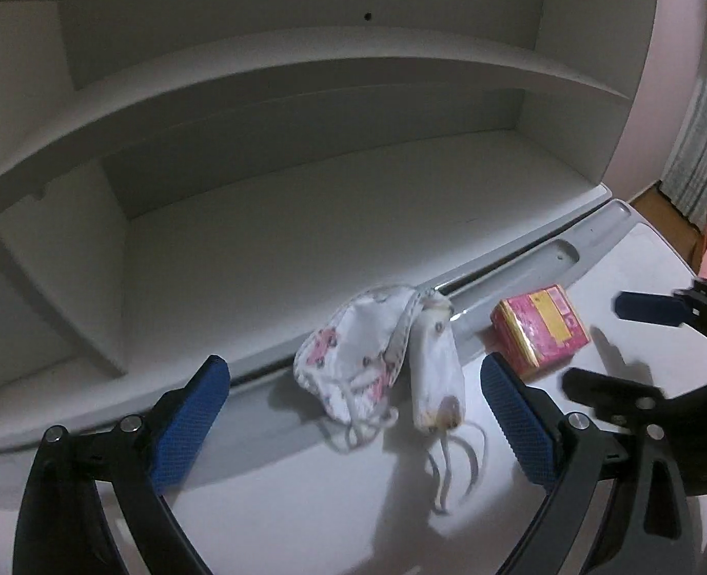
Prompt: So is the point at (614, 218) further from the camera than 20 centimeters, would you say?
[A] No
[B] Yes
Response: [B]

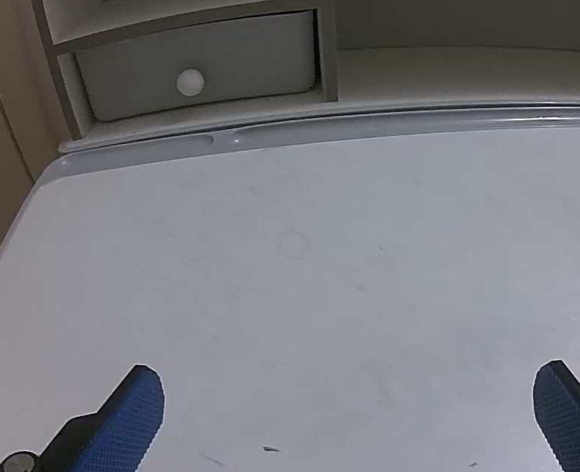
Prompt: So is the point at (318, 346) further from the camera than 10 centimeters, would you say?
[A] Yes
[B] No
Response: [A]

